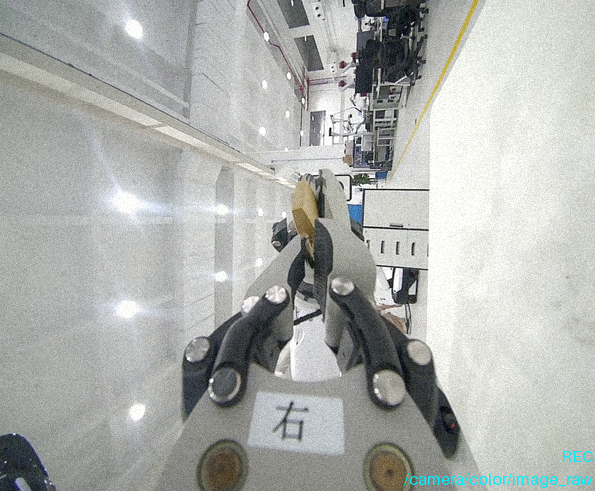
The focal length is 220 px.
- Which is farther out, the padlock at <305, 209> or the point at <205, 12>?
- The point at <205, 12> is the farther one.
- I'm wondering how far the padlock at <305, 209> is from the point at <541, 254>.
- Roughly 0.20 m.
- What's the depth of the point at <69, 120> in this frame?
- Approximately 2.60 m.
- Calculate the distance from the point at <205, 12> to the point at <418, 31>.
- 3.87 m or so.
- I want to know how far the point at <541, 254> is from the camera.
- Somewhere near 0.17 m.
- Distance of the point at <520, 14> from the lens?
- 0.18 m from the camera.
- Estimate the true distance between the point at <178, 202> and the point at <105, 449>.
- Approximately 4.31 m.
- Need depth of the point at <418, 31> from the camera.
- Its depth is about 3.49 m.
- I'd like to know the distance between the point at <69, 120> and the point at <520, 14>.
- About 4.19 m.
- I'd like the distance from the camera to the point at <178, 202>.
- I'd estimate 4.01 m.
